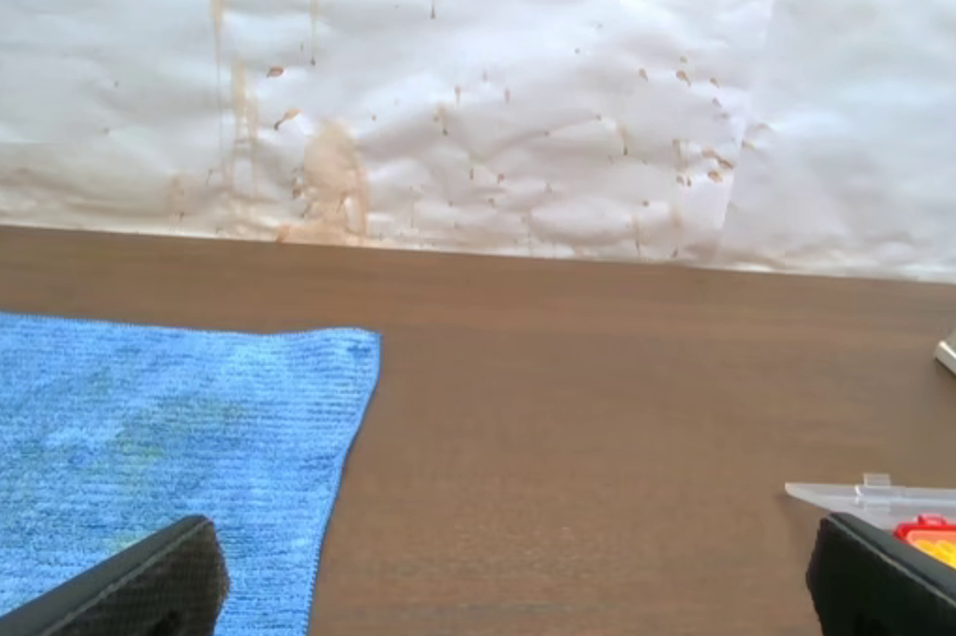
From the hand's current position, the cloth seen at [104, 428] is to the left.
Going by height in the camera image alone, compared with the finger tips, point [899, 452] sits higher.
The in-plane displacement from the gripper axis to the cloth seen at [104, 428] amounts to 0.24 meters to the left and 0.13 meters down.
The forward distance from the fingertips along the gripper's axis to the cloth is 0.20 meters.
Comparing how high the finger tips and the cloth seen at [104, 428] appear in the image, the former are lower.
